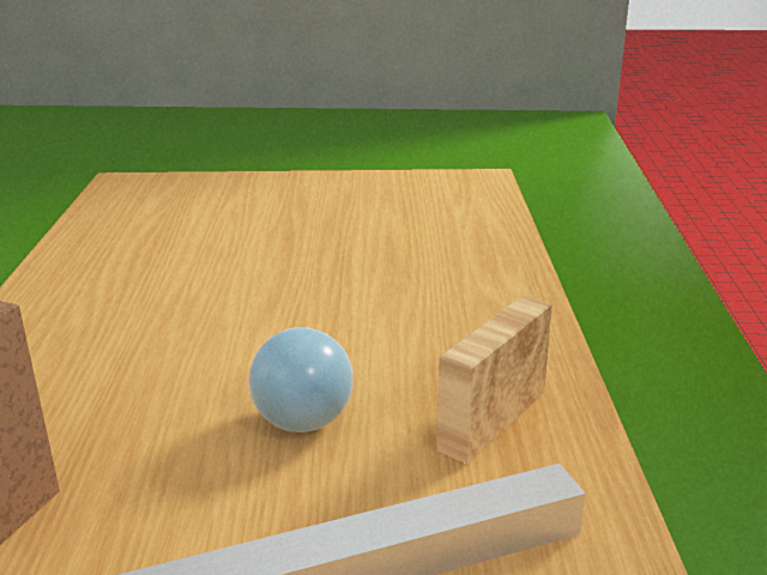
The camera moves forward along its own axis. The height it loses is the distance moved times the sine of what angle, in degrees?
27
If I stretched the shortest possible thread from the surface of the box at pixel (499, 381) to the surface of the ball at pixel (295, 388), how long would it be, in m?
0.038
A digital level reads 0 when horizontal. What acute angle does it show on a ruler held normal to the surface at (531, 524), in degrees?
0
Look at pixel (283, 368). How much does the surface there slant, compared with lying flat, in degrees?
47
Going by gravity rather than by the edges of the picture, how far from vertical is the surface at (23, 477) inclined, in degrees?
0
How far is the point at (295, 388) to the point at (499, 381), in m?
0.080
